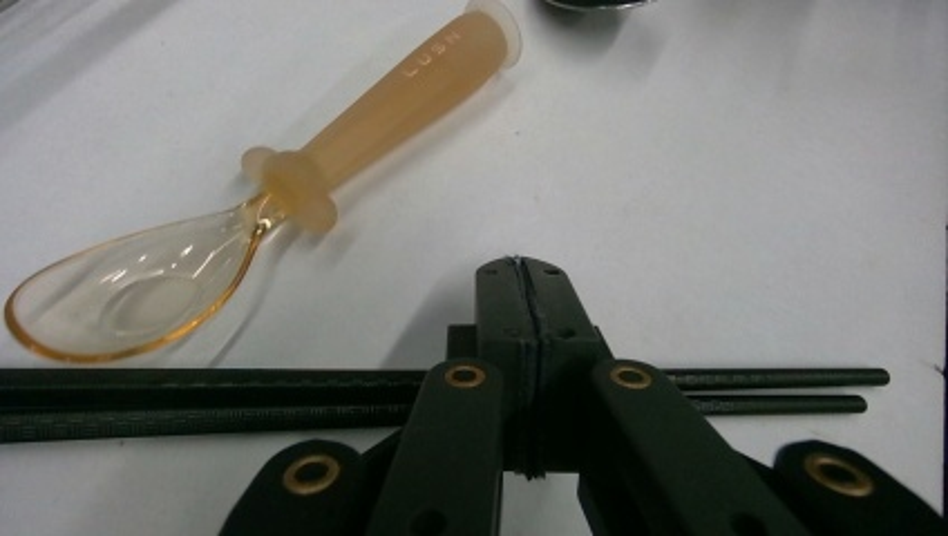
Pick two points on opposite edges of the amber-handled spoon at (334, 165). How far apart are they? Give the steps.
Real span ~ 14.4 cm
Opposite edges: (34, 351), (517, 52)
Span in the image = sqrt((517 - 34)**2 + (351 - 52)**2) = 568 px
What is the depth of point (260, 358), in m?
0.10
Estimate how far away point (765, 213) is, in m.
0.14
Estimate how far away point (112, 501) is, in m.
0.09
